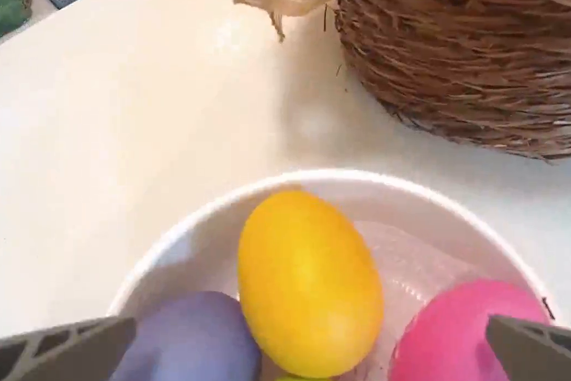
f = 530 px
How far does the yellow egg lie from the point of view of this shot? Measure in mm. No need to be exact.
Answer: about 142 mm
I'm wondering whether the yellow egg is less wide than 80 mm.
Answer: yes
